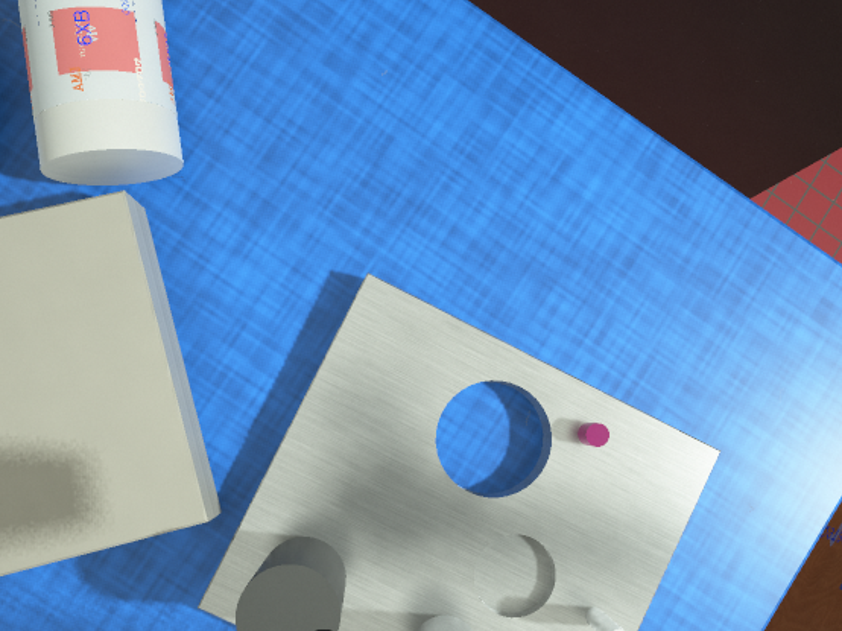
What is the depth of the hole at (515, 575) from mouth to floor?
Approximately 7 mm.
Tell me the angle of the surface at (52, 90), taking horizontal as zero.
Approximately 30 deg.
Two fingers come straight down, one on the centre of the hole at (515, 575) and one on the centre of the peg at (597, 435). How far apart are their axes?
Approximately 54 mm.
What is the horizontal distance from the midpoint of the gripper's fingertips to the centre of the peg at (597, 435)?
Approximately 59 mm.
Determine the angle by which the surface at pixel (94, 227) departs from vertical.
Approximately 90 deg.
